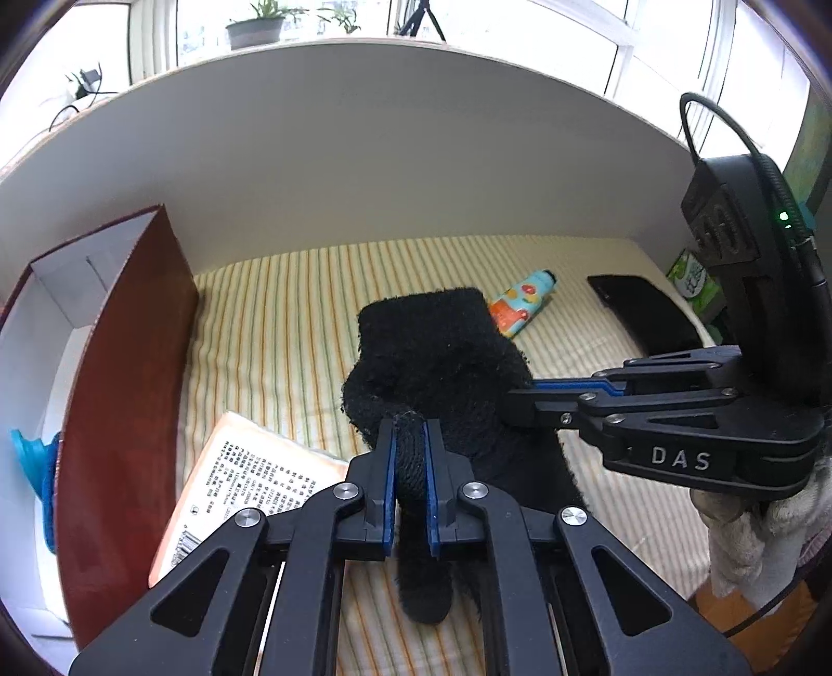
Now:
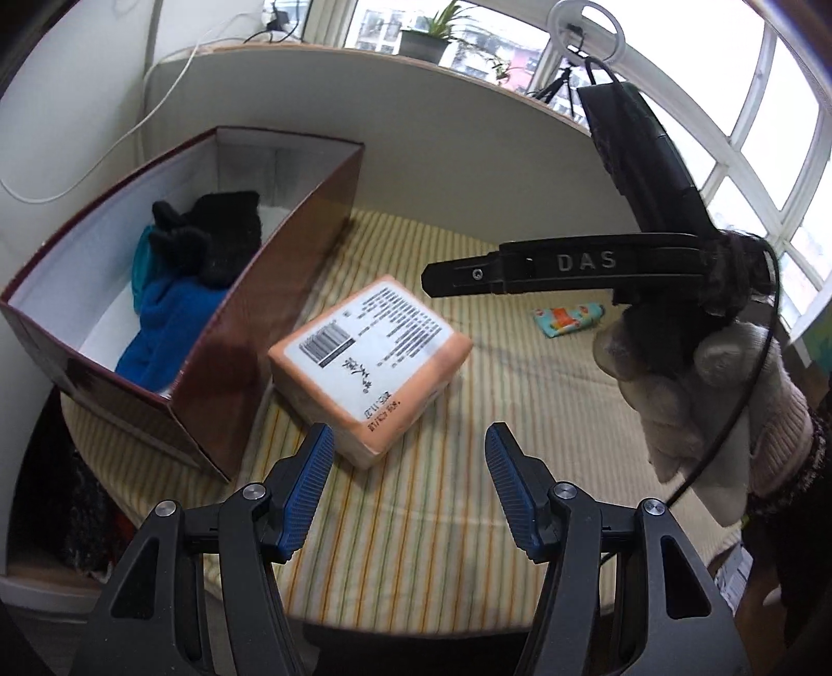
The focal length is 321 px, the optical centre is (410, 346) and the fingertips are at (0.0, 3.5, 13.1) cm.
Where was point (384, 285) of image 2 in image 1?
[223, 436]
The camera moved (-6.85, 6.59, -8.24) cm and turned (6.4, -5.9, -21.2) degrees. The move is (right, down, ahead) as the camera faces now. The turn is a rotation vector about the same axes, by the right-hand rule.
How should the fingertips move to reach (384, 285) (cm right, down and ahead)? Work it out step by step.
Match in image 1: (223, 436)
Lens distortion: too large to triangulate
Estimated depth ≈ 21.6 cm
Right of the camera = (x - centre x) * depth / focal length = (384 - 410) * 21.6 / 321 = -1.7 cm
Down from the camera = (y - centre y) * depth / focal length = (285 - 346) * 21.6 / 321 = -4.1 cm
Offset = (right, down, depth) - fingertips = (-1.7, -4.1, 21.6) - (0.0, 3.5, 13.1) = (-1.7, -7.6, 8.5) cm
Between the fingers? no
